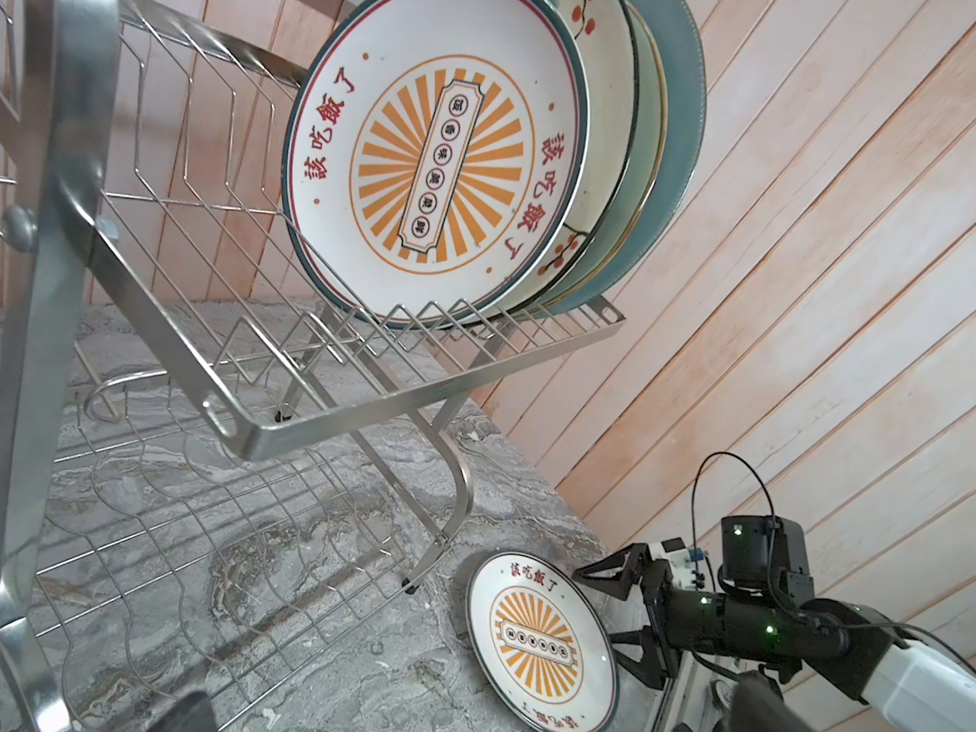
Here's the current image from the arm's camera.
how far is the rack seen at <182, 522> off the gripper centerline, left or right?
Should be 24.5 cm to the left.

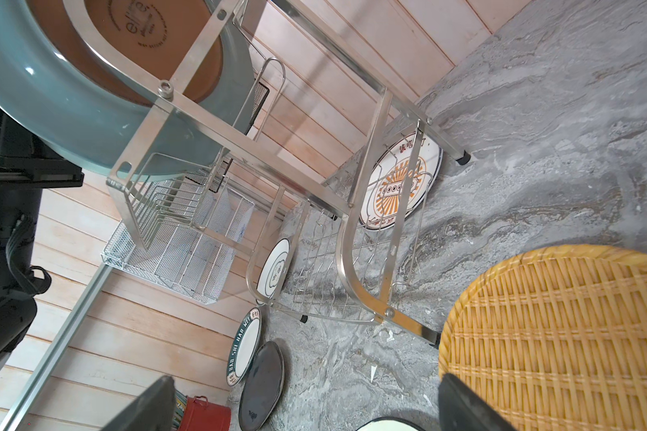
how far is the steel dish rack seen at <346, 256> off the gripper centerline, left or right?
Should be 4.1 cm to the right.

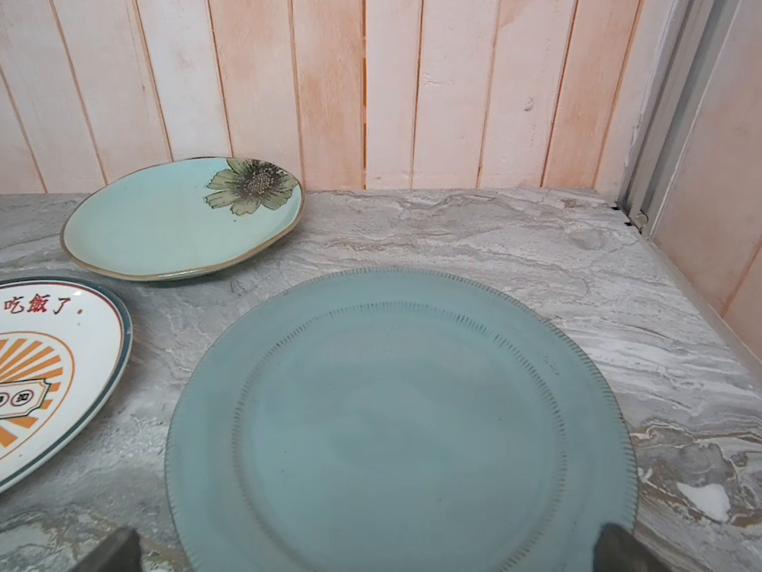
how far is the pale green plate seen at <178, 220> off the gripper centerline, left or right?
Should be 16.7 cm to the left.

